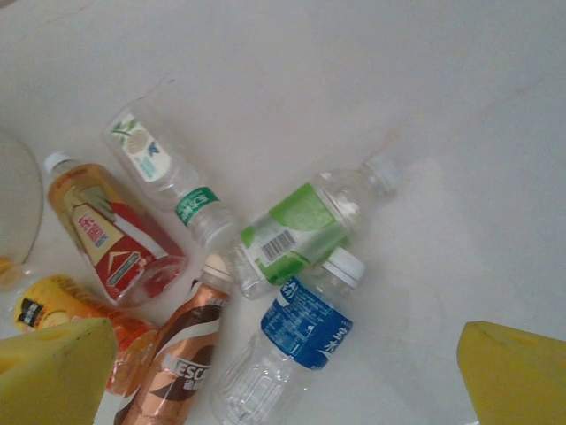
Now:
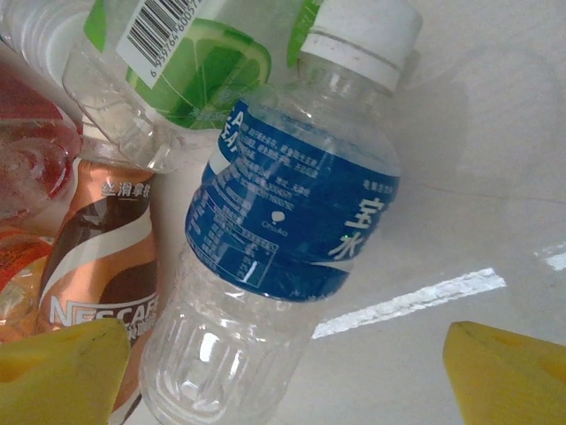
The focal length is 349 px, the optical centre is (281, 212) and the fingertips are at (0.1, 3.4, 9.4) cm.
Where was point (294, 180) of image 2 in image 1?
[318, 315]
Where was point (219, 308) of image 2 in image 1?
[275, 364]
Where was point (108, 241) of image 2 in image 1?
[203, 328]
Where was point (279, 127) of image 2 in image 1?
[314, 295]
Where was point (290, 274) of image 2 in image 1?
[309, 353]
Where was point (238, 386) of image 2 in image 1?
[274, 404]
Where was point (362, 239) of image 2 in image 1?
[337, 344]
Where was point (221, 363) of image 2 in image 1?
[269, 391]
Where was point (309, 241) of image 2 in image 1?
[318, 340]
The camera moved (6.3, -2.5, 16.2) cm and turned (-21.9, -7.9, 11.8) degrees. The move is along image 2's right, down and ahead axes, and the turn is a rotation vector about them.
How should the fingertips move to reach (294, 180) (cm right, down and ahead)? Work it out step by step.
In image 1: (318, 315)
Lens distortion: small
Corrected for the turn = (318, 315) rotated by (21.9, 7.9, -11.8) degrees = (373, 166)
Parallax in x = 373 - 294 = 79 px
Pixels from centre = 373 - 281 = 92 px
Depth = (focal length * move right - pixels from centre * move ahead) / parallax = (349 * 6.3 - 92 * 16.2) / 79 = (2198.7 - 1490.4) / 79 = 708.3 / 79 = 9.0 cm
Right of the camera = (x - centre x) * depth / focal length = (294 - 281) * 9.0 / 349 = 0.3 cm
Down from the camera = (y - centre y) * depth / focal length = (180 - 212) * 9.0 / 349 = -0.8 cm
From the fingertips = (right, down, depth) - fingertips = (0.3, -0.8, 9.0) - (0.1, 3.4, 9.4) = (0.2, -4.2, -0.4) cm
Would the fingertips close on that exact spot? no
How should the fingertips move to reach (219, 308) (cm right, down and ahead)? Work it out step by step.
In image 1: (275, 364)
Lens distortion: small
Corrected for the turn = (275, 364) rotated by (21.9, 7.9, -11.8) degrees = (338, 217)
Parallax in x = 338 - 219 = 119 px
Pixels from centre = 338 - 281 = 57 px
Depth = (focal length * move right - pixels from centre * move ahead) / parallax = (349 * 6.3 - 57 * 16.2) / 119 = (2198.7 - 923.4) / 119 = 1275.3 / 119 = 10.7 cm
Right of the camera = (x - centre x) * depth / focal length = (219 - 281) * 10.7 / 349 = -1.9 cm
Down from the camera = (y - centre y) * depth / focal length = (308 - 212) * 10.7 / 349 = 2.9 cm
From the fingertips = (right, down, depth) - fingertips = (-1.9, 2.9, 10.7) - (0.1, 3.4, 9.4) = (-2.0, -0.5, 1.3) cm
Would the fingertips close on that exact spot? maybe
